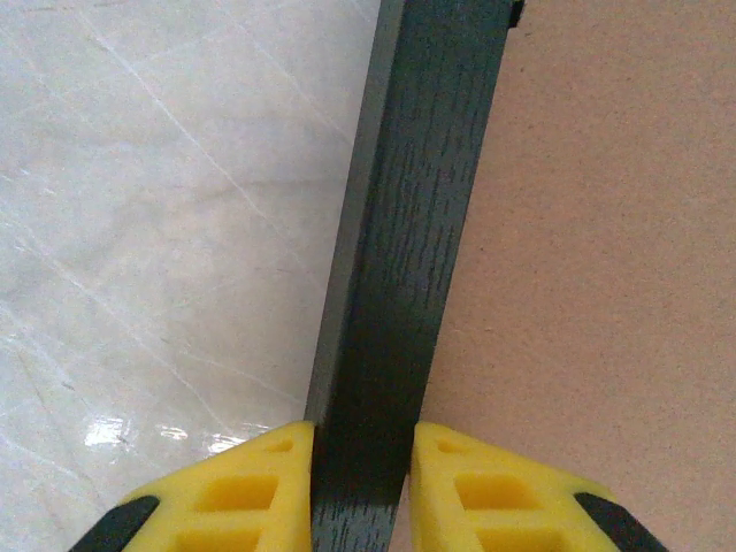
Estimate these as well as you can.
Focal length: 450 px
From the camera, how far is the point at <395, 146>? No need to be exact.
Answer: Approximately 8 centimetres.
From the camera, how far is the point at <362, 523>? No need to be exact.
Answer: Approximately 9 centimetres.
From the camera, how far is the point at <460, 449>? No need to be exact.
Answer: Approximately 8 centimetres.
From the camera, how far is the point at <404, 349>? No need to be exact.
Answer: Approximately 8 centimetres.
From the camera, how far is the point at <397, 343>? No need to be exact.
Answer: Approximately 8 centimetres.
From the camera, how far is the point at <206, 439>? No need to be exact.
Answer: Approximately 10 centimetres.
